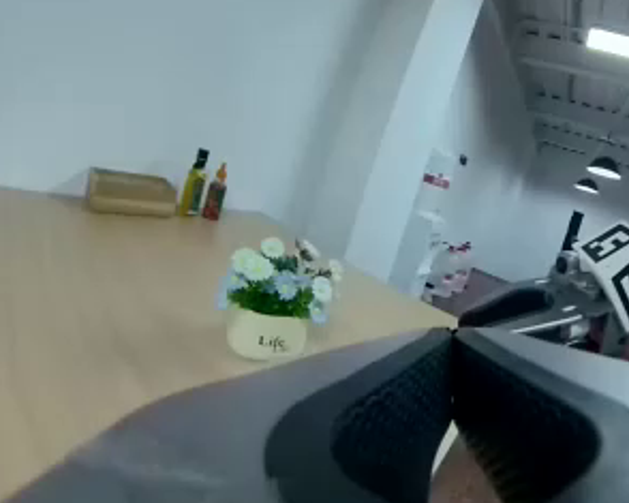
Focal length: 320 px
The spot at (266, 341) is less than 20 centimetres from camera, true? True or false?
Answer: False
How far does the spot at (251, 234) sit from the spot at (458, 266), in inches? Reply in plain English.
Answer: The vector from the spot at (458, 266) to the spot at (251, 234) has a length of 78 inches.
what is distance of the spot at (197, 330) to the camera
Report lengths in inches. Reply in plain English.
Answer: Along the camera's viewing axis, the spot at (197, 330) is 22 inches out.
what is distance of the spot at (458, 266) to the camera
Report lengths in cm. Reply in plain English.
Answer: From where the picture was taken, the spot at (458, 266) is about 250 centimetres away.
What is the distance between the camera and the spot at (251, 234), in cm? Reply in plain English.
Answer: The spot at (251, 234) sits 106 centimetres from the camera.
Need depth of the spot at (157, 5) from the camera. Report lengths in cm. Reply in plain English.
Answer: In camera coordinates, the spot at (157, 5) has a depth of 75 centimetres.
